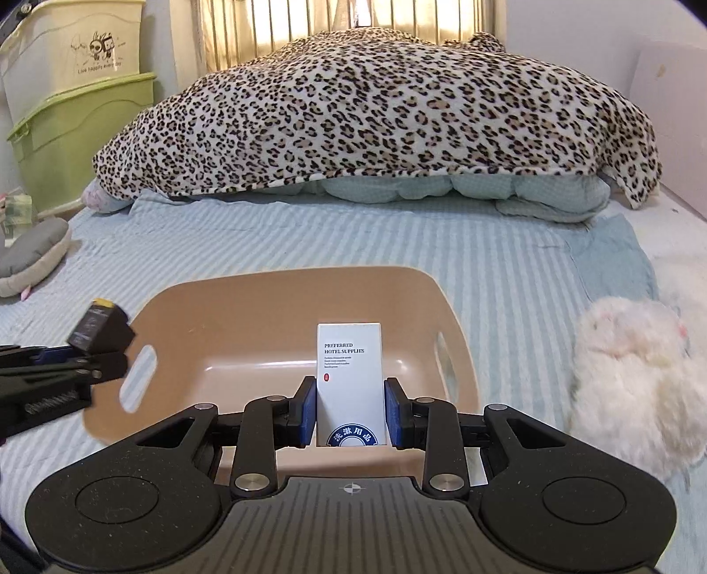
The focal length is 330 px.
If I'm looking through this camera, how far away is the spot at 600,193?
A. 114.4 centimetres
B. 491.1 centimetres
C. 55.2 centimetres
D. 237.0 centimetres
C.

Which sits closer to the camera, the spot at 478,123 or the spot at 350,349, in this frame?
A. the spot at 350,349
B. the spot at 478,123
A.

Depth reading at the spot at 401,345?
A. 18.5 centimetres
B. 35.9 centimetres
C. 69.9 centimetres
D. 9.5 centimetres
B.

If I drew a straight line from the spot at 359,295 to the spot at 600,193, how long would it be?
A. 64.1 centimetres
B. 39.2 centimetres
A.

Out of the spot at 425,323 and the spot at 373,398, which one is the farther away?
A. the spot at 425,323
B. the spot at 373,398
A.

